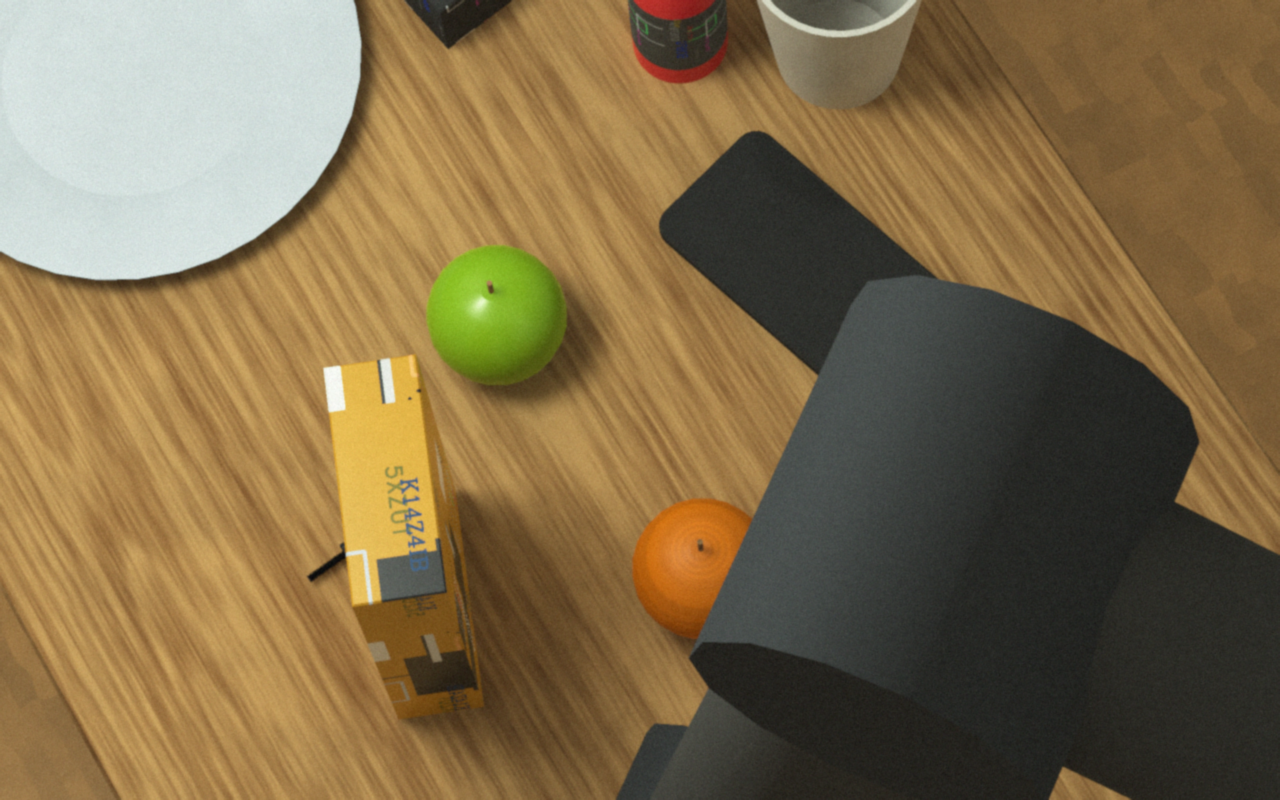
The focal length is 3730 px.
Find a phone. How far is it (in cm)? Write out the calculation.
Pixel: (781, 244)
Endpoints: (743, 310), (842, 197)
Size in pixels = √((842 − 743)² + (310 − 197)²) = 150 px
Real size ≈ 7.2 cm
Depth = focal length × real size ÷ size in pixels = 3730 × 7.2 ÷ 150 = 179.0 cm
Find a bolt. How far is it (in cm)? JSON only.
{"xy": [328, 564], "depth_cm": 168.2}
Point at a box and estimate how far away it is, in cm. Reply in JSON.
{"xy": [403, 536], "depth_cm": 150.7}
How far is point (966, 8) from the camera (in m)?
2.643
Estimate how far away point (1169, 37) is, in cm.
262.8
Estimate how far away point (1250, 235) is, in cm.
257.4
